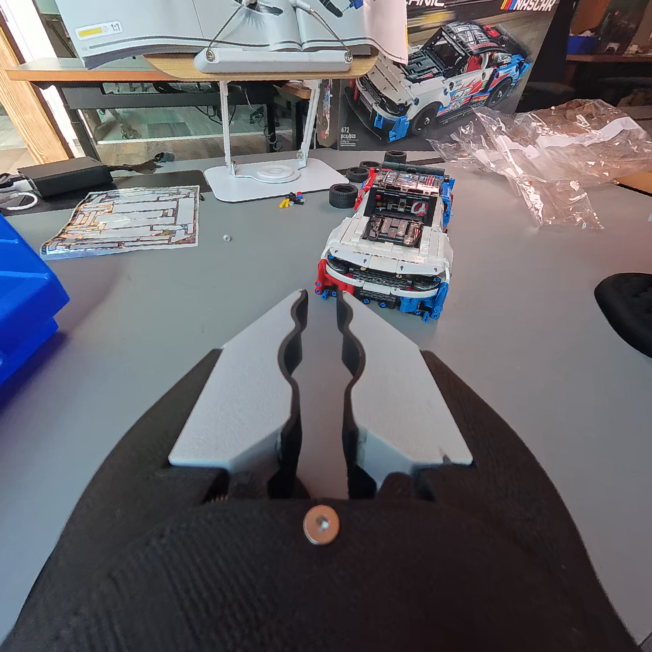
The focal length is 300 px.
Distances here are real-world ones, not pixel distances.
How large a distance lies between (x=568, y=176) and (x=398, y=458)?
65.1cm

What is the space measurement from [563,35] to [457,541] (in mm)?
1831

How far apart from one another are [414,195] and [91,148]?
6.738ft

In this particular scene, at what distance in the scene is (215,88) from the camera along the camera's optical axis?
4.950 ft

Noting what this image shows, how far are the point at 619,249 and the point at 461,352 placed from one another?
31.1 centimetres

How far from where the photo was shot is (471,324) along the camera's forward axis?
0.272m

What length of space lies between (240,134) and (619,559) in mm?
4128

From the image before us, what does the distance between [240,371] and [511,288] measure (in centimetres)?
32.0

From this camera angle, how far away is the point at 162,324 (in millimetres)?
258

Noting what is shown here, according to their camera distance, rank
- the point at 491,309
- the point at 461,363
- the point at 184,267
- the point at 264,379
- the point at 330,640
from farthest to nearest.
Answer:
the point at 184,267 > the point at 491,309 > the point at 461,363 > the point at 264,379 > the point at 330,640

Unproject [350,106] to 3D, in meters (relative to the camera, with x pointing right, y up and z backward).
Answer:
(0.050, 0.448, -0.599)

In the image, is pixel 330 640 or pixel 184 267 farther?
pixel 184 267

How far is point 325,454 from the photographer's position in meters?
0.184

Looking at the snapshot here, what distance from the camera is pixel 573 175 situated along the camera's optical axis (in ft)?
1.649

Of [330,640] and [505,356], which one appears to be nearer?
[330,640]

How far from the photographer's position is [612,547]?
156 millimetres

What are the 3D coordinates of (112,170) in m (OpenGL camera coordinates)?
(-0.365, 0.267, -0.502)

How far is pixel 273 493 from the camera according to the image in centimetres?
16.6

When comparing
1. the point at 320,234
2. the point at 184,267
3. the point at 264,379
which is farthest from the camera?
the point at 320,234

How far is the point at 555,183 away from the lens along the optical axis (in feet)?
1.550

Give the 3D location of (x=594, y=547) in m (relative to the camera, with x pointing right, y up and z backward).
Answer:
(0.138, -0.114, -0.156)

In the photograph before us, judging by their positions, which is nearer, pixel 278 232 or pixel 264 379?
pixel 264 379

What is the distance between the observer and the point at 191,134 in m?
3.348
